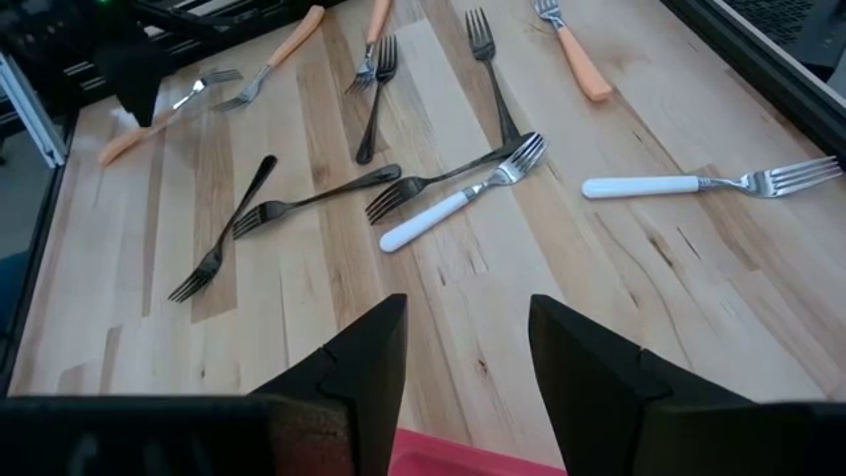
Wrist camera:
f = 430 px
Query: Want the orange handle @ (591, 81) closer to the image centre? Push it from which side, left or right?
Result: right
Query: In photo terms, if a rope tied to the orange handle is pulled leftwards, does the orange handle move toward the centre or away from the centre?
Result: toward the centre
